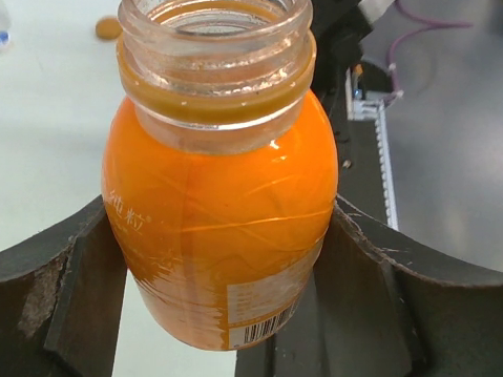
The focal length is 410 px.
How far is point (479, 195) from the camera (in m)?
0.469
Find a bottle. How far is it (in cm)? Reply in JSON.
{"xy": [219, 173], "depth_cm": 8.4}
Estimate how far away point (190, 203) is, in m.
0.085
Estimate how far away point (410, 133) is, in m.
0.512
